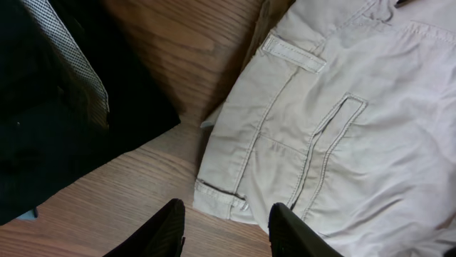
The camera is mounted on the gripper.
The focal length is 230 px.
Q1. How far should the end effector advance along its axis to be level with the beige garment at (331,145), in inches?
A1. approximately 4.6 inches

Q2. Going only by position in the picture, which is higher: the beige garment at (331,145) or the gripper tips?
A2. the beige garment at (331,145)

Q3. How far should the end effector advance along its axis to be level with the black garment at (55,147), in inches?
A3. approximately 3.0 inches

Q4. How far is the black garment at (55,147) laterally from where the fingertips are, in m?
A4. 0.129 meters left

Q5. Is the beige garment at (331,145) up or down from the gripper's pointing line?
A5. down

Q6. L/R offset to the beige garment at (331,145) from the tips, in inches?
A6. 3.8 inches right

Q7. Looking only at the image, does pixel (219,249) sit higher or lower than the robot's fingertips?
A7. lower

